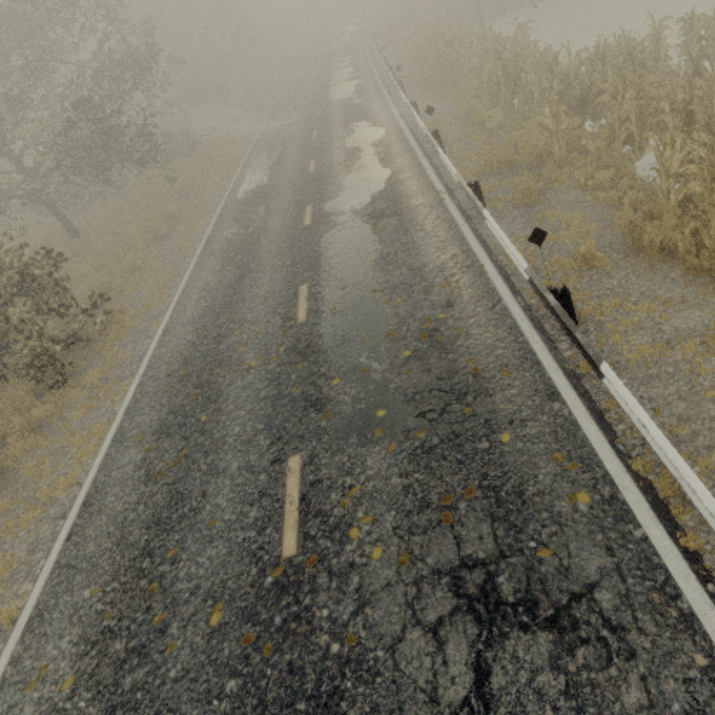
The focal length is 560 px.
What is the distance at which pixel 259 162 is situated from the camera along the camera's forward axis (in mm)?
23761

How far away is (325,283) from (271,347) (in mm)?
2016

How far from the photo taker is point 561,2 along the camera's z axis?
3211 centimetres

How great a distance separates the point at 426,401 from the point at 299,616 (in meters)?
2.95

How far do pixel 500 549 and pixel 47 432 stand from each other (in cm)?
981

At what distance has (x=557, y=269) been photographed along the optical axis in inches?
354

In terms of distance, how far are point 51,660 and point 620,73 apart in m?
14.9

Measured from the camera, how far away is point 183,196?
2483cm

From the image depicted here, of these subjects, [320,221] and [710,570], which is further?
[320,221]

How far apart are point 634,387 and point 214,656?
5.39m

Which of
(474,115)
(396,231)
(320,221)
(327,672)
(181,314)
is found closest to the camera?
(327,672)

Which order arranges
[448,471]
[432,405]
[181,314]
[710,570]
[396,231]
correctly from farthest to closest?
[181,314]
[396,231]
[432,405]
[448,471]
[710,570]

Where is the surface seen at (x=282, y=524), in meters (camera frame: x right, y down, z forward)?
(-0.83, 1.92, 6.97)

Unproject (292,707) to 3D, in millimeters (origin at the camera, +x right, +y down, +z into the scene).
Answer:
(-505, 2968, 5281)

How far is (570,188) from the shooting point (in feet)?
36.8

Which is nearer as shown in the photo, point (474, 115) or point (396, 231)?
point (396, 231)

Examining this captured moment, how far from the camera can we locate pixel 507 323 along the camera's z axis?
825cm

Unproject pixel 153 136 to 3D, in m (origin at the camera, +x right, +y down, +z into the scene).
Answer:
(-7.45, -8.30, 21.02)

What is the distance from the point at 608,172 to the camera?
10.2m

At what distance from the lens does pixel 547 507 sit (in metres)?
5.64

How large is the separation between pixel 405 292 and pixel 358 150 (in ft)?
36.4

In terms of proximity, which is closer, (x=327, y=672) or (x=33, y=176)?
(x=327, y=672)
